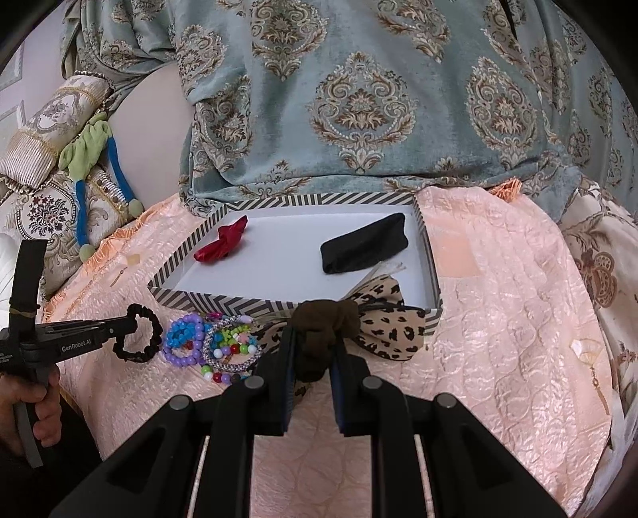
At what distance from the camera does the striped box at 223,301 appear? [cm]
22.9 centimeters

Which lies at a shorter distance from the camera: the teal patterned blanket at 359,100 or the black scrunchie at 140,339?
the black scrunchie

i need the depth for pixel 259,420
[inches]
2.5 inches

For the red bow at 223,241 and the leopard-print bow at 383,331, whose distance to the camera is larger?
the red bow

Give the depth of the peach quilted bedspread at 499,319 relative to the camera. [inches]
7.1 inches

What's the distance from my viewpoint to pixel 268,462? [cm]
12.9 centimeters

